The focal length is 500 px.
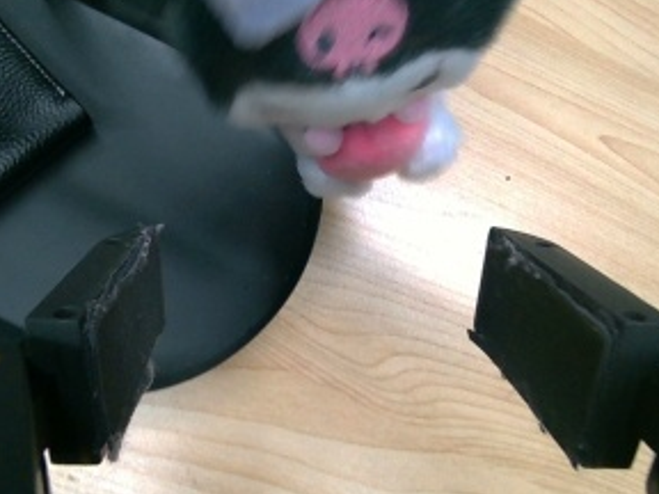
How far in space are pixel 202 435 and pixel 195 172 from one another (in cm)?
10.7

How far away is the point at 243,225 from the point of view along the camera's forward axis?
204 mm

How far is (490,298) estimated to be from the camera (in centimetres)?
10.4

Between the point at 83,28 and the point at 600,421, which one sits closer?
the point at 600,421

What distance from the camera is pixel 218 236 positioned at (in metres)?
0.201

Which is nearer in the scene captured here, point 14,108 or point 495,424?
point 14,108

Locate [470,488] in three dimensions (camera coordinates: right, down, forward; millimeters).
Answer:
(58, 100, 213)

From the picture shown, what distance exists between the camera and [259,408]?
19.9 cm

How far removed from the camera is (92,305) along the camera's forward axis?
0.069 meters

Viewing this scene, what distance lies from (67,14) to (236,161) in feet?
0.314

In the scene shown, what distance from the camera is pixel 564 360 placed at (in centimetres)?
8.1

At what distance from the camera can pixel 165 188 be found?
200 millimetres

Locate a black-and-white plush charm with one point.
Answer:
(355, 46)

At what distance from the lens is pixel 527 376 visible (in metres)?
0.091

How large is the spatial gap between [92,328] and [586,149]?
24.0cm

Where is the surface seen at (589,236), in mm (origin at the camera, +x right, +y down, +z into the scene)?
(117, -5, 238)

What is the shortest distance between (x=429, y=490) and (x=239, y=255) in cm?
12.4

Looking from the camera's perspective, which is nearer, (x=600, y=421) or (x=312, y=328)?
(x=600, y=421)
